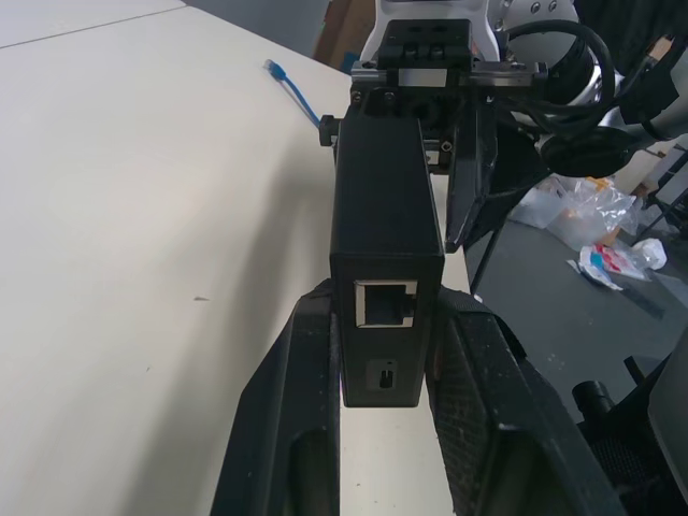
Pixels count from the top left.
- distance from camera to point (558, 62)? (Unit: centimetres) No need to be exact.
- Approx. 29 centimetres
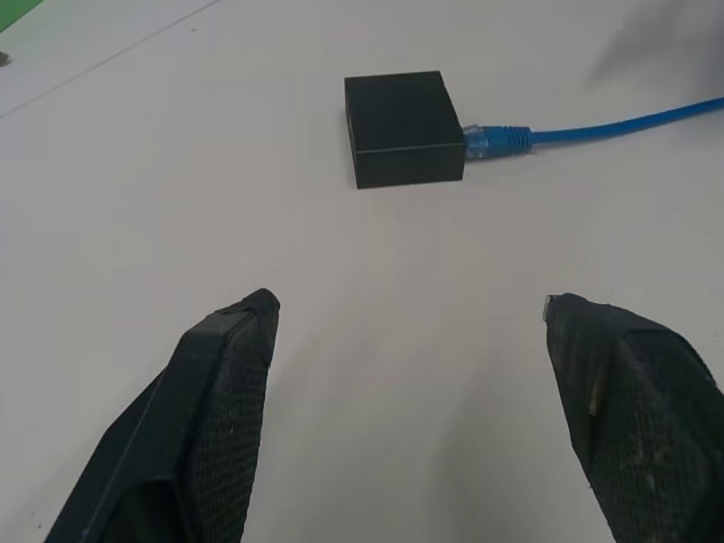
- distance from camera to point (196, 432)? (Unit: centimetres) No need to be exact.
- Approx. 6 centimetres
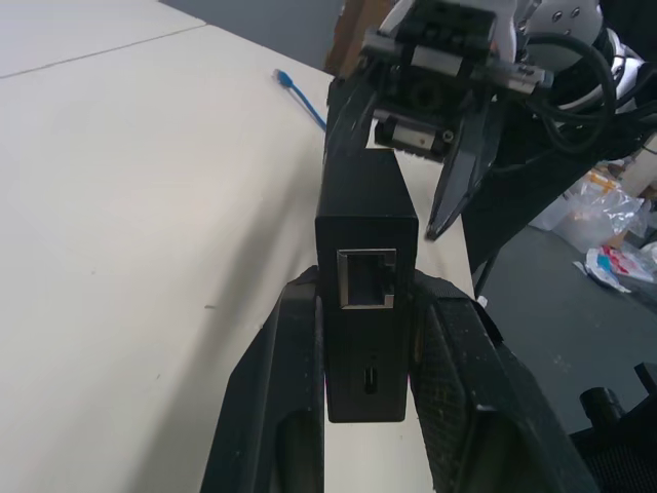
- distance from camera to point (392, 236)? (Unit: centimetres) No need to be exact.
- Approx. 8 centimetres
